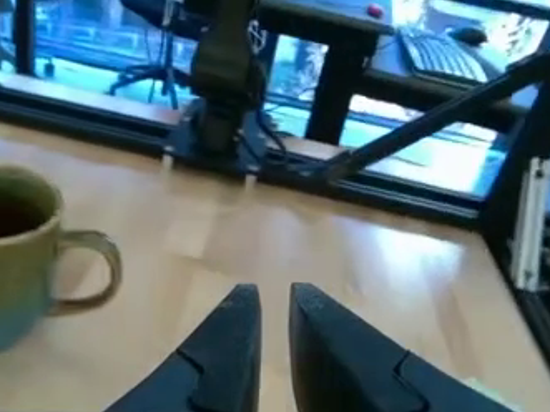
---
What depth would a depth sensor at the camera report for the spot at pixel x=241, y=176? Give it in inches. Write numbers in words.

Twenty-seven inches

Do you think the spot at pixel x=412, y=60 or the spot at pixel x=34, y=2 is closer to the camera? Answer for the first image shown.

The spot at pixel x=412, y=60

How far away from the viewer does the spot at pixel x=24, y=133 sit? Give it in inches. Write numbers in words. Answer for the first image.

Twenty-six inches

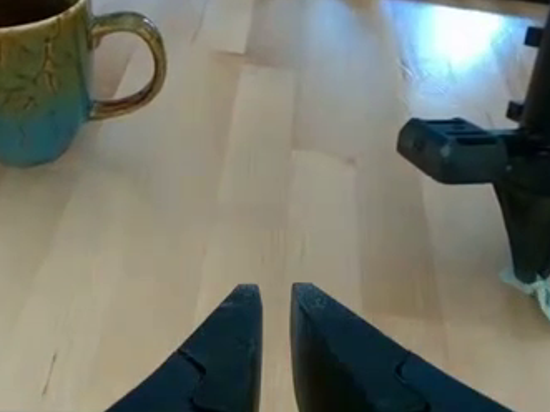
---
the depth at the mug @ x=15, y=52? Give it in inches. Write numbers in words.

Ten inches

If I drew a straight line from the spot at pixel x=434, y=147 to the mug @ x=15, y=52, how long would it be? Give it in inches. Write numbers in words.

Nine inches

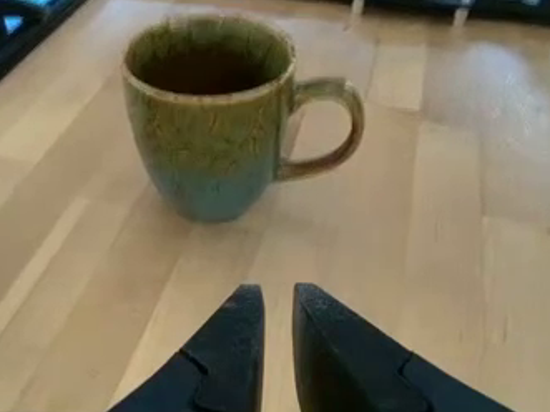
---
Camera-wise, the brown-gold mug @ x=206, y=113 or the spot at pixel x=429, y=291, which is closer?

The brown-gold mug @ x=206, y=113

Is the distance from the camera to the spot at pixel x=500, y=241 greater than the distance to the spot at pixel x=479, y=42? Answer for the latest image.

No

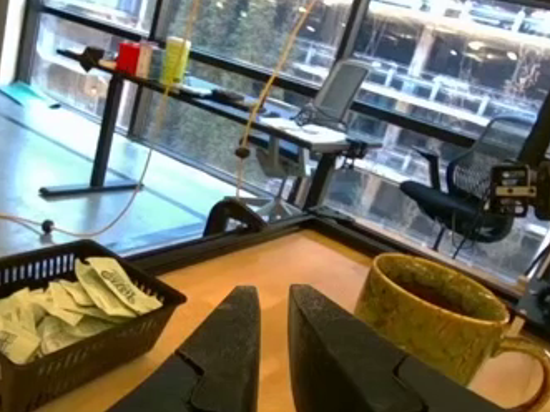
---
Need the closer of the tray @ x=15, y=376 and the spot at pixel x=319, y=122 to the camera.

The tray @ x=15, y=376

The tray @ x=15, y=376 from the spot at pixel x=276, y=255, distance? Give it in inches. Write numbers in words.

Seventeen inches

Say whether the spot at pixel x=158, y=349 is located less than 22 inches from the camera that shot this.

Yes

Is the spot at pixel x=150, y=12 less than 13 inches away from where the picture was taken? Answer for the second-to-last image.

No

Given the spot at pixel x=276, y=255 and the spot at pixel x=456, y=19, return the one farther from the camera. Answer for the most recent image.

The spot at pixel x=456, y=19

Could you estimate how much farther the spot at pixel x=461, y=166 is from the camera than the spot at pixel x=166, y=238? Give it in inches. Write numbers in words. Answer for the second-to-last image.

Three inches

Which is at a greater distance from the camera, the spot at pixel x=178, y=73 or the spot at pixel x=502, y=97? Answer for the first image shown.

The spot at pixel x=178, y=73

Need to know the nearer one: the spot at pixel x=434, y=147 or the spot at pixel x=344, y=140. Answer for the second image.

The spot at pixel x=434, y=147

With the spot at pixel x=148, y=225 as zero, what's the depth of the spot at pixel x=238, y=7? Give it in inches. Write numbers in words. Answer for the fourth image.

Thirty-four inches

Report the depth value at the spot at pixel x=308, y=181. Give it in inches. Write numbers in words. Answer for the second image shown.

Fifteen inches

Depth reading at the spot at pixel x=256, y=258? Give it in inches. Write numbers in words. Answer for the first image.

Twenty-one inches

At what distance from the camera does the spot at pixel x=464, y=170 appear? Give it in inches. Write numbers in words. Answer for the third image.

Seventeen inches

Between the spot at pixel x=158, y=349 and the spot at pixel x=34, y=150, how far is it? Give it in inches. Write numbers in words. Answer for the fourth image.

One hundred thirty-eight inches

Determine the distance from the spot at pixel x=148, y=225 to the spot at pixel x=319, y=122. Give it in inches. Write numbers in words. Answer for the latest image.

Forty-three inches

